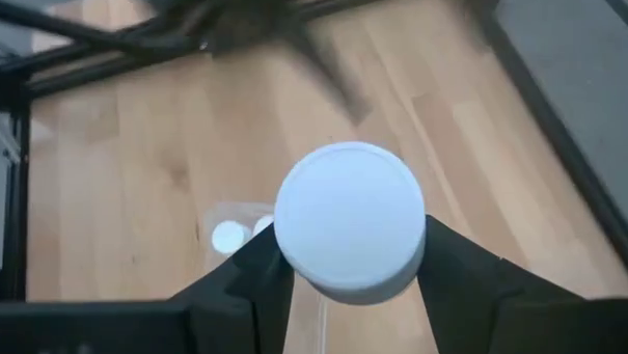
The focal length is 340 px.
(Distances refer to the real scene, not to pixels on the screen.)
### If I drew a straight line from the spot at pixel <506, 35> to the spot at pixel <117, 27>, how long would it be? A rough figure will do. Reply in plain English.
It comes to 62cm.

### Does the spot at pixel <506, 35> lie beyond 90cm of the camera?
No

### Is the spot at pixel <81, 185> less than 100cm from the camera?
Yes

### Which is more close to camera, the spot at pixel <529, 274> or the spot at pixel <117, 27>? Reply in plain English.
The spot at pixel <529, 274>, it seems.

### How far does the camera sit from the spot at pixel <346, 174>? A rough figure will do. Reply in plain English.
It's roughly 9cm from the lens.

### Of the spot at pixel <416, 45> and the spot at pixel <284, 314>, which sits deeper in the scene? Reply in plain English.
Probably the spot at pixel <416, 45>.

